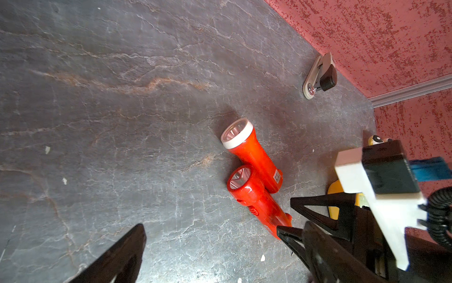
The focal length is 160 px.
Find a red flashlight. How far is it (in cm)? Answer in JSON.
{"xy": [239, 139], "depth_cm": 19.9}
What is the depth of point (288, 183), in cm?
30.3
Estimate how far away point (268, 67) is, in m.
0.323
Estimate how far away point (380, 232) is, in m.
0.156
